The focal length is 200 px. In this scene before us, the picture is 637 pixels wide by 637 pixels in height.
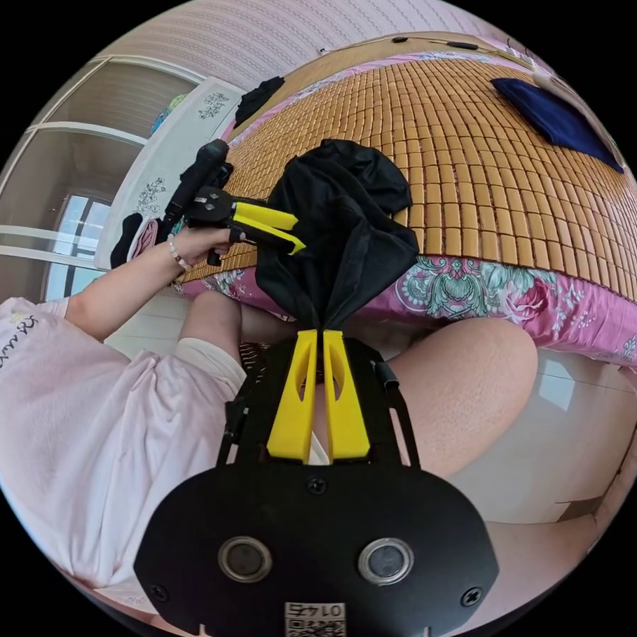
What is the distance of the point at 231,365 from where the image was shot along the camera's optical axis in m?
0.379

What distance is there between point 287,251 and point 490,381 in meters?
0.271

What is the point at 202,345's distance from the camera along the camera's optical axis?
388mm

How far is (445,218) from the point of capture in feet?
0.677

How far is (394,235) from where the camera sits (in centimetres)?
21.8

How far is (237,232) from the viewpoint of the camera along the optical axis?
0.233 meters

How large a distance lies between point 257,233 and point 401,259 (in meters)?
0.178

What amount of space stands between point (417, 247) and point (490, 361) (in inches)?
6.14

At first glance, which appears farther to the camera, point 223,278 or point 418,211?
point 223,278

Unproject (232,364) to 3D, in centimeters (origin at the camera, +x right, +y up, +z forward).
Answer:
(-18.1, -9.5, 38.2)

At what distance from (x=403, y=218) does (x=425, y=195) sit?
0.049 metres

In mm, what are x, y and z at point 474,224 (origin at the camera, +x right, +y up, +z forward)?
(193, 120, 184)

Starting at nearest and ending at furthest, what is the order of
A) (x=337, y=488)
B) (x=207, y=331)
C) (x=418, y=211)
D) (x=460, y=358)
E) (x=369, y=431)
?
(x=337, y=488)
(x=369, y=431)
(x=460, y=358)
(x=418, y=211)
(x=207, y=331)

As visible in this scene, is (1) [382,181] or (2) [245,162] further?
(2) [245,162]

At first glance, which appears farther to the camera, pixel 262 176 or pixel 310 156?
pixel 262 176

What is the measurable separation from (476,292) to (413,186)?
0.175 metres

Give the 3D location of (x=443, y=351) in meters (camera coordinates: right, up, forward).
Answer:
(0.122, -0.030, 0.168)

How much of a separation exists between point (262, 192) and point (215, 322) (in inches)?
14.63

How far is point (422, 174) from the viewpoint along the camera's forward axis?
8.95 inches

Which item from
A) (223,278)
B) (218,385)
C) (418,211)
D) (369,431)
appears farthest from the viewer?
(223,278)

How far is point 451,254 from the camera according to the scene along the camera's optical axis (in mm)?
200

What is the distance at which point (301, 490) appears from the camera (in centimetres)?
4.0

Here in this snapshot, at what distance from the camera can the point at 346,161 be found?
0.252 metres
